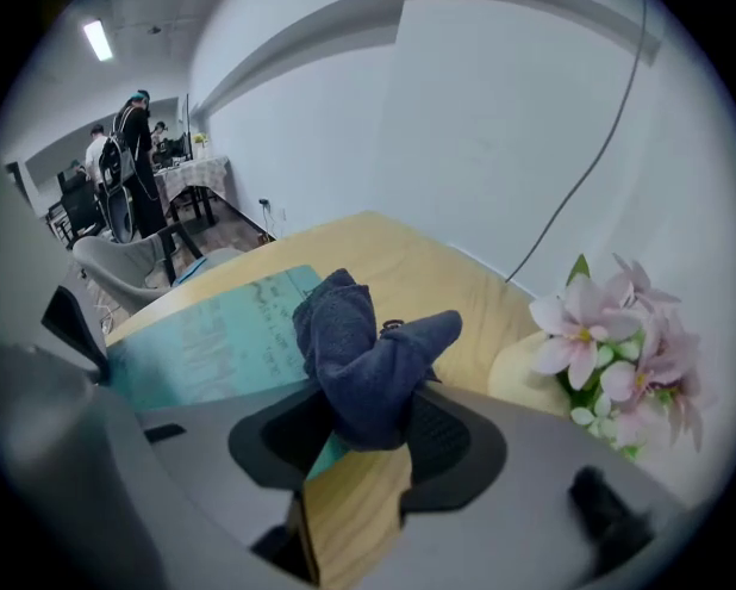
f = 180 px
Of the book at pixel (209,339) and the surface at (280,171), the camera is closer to the book at pixel (209,339).
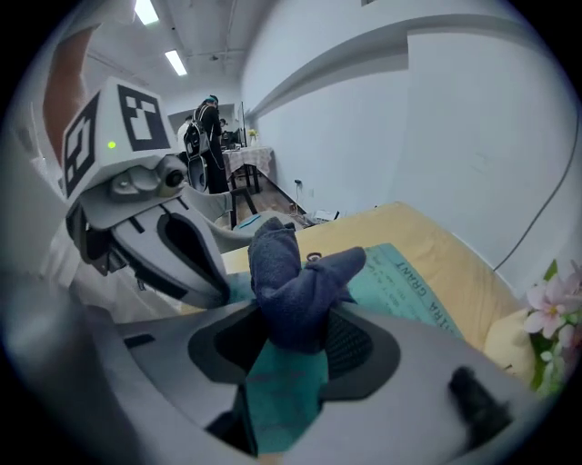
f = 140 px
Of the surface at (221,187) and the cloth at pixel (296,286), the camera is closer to the cloth at pixel (296,286).
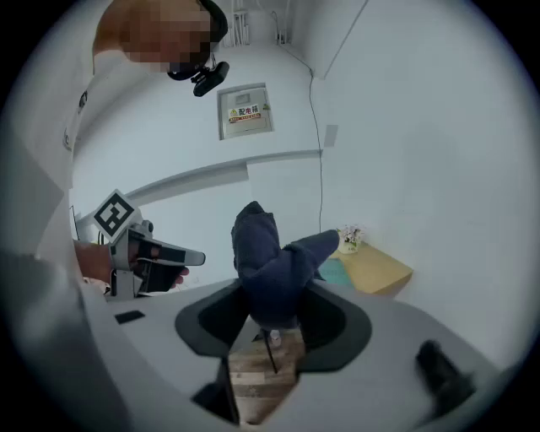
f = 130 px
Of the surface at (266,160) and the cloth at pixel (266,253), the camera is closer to the cloth at pixel (266,253).
